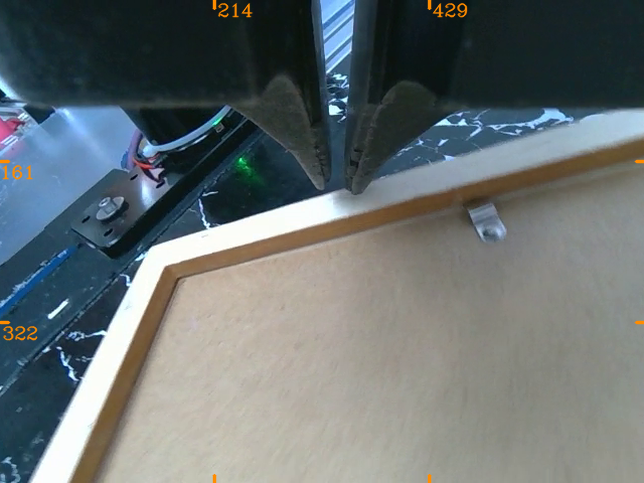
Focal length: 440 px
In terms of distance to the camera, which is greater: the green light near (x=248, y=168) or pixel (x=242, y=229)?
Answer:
It's the green light near (x=248, y=168).
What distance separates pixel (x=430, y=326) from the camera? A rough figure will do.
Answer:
The depth is 12 cm.
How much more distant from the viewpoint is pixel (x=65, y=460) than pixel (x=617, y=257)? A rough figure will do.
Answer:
Pixel (x=65, y=460) is farther by 3 cm.
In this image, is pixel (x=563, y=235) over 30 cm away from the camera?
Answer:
No
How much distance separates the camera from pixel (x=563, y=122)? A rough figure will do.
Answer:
16 cm, roughly.
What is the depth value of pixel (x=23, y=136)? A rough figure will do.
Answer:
I'd say 59 cm.
